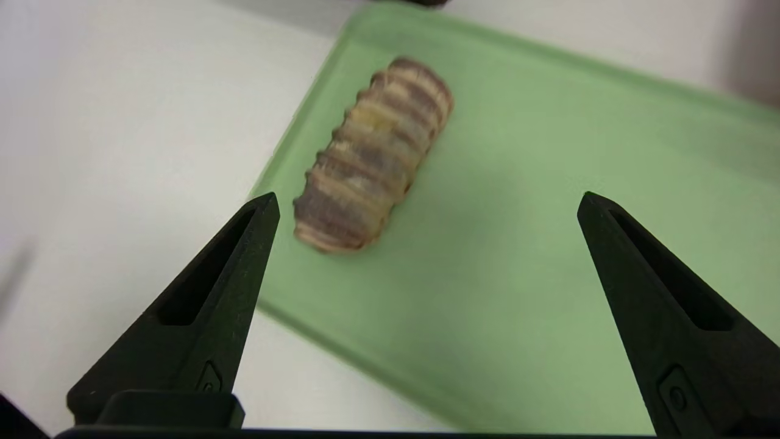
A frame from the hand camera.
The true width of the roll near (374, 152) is 6.8 centimetres.
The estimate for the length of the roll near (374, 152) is 14.9 centimetres.
